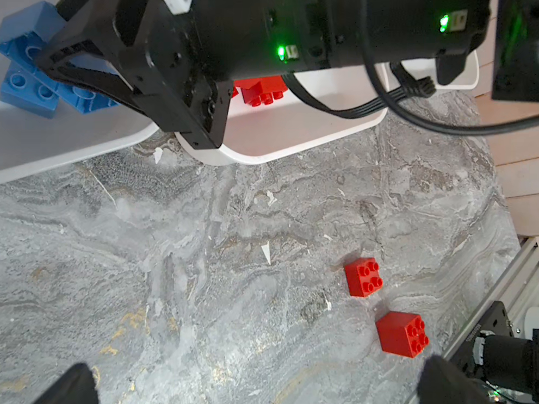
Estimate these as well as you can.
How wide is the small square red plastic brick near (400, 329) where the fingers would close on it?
Around 0.047 metres across.
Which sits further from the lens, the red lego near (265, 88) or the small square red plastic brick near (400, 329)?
It's the small square red plastic brick.
